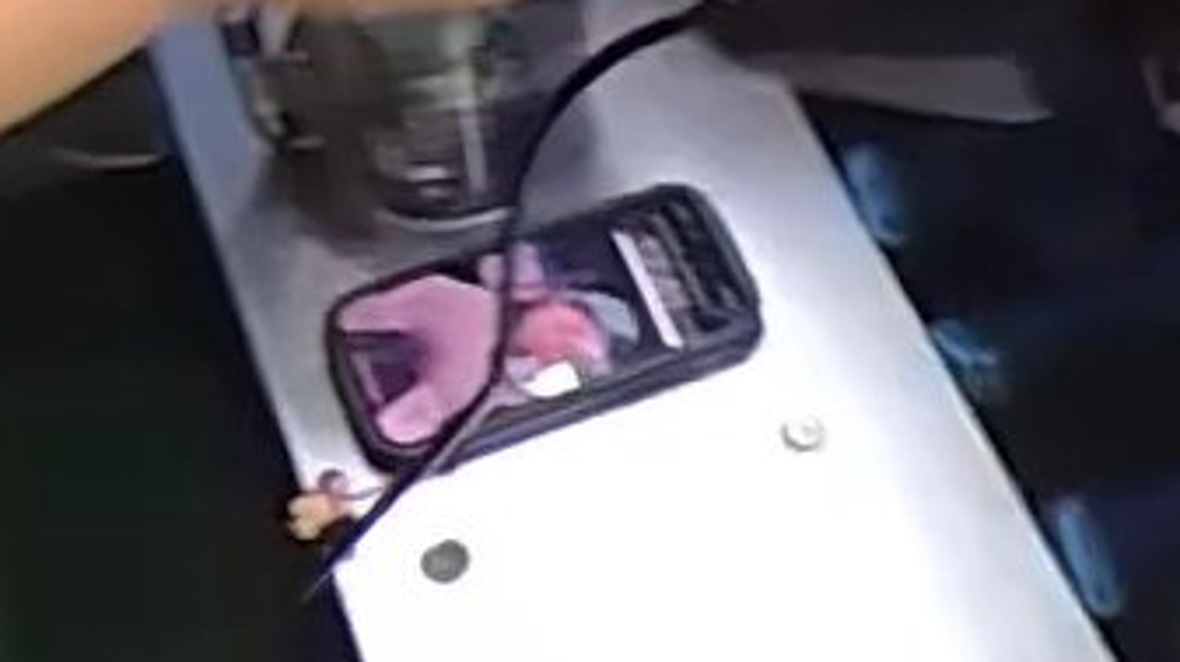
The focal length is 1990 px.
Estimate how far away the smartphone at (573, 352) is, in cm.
76.0
